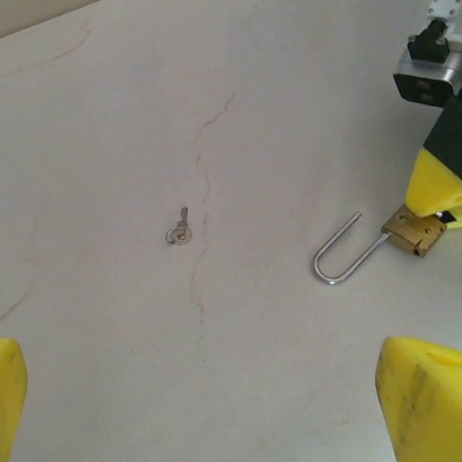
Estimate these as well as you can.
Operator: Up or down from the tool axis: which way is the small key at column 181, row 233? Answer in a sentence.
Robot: You'd move down.
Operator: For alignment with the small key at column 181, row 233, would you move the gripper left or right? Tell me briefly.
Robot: Left, as far as I can tell.
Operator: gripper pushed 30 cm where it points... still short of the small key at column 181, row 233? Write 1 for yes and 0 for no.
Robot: 0
